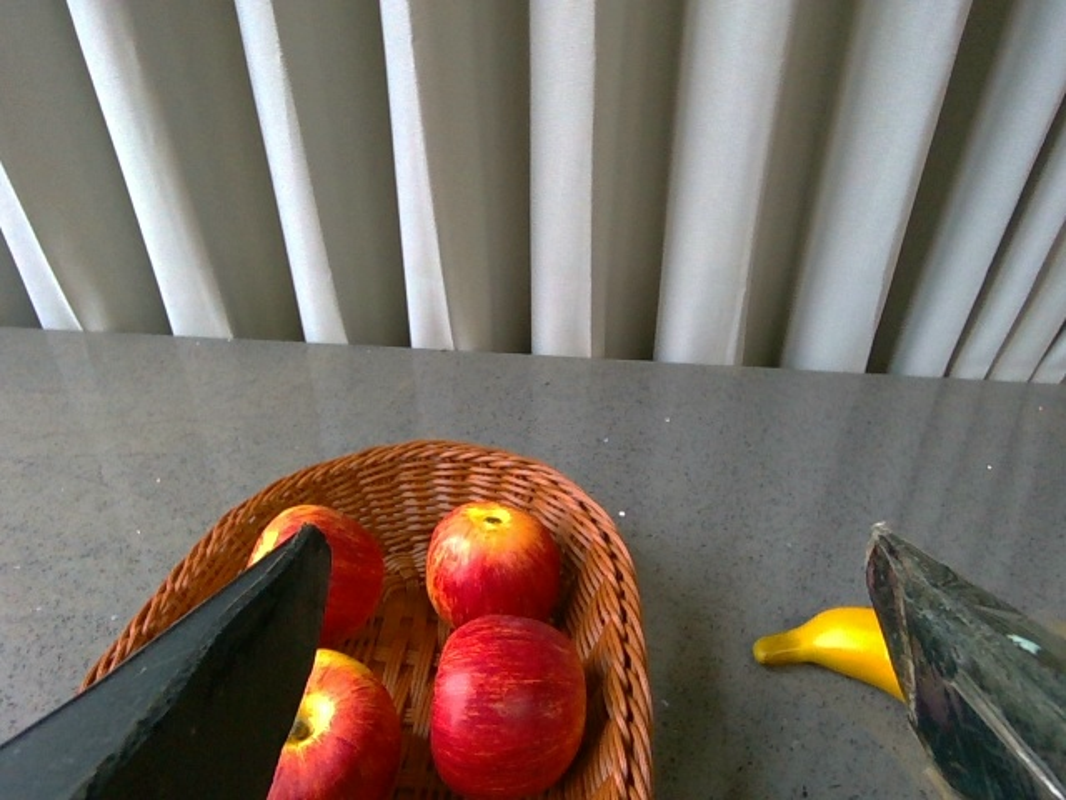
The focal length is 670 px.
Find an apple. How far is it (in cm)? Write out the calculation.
Location: (508, 684)
Edge pixels: (432, 706), (585, 706)
Apparent size = 585 - 432 = 153 px
Actual size ≈ 6.2 cm
Distance = focal length * actual size / apparent size = 670 * 6.2 / 153 = 27.2 cm
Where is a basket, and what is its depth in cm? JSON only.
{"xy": [397, 487], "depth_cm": 43.0}
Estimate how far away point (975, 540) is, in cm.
46.2
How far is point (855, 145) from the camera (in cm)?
56.7
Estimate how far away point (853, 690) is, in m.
0.359
